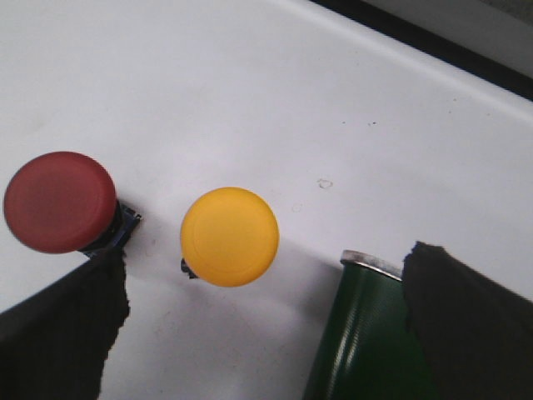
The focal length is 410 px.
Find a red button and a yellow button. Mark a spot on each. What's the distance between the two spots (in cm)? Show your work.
Red button: pixel (60, 199), depth ≈ 15.2 cm
Yellow button: pixel (230, 233), depth ≈ 15.8 cm
Difference across the image ≈ 6.4 cm
Depth difference = 15.8 − 15.2 = 0.6 cm
Straight-line distance = √(difference across the image² + depth difference²) = √(6.4² + 0.6²) = 6.4 cm
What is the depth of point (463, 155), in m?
0.265
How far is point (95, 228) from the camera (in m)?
0.152
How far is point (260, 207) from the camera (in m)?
0.162
